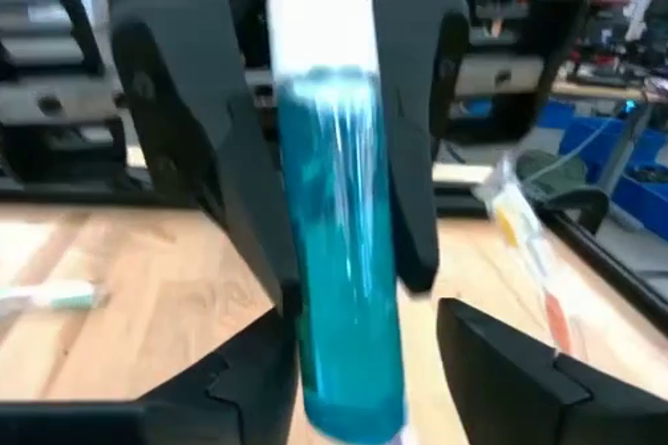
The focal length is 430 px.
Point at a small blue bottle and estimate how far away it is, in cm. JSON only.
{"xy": [327, 92], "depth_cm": 8.1}
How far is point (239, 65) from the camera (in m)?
0.103
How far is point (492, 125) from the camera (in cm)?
16.8
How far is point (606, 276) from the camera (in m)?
0.445
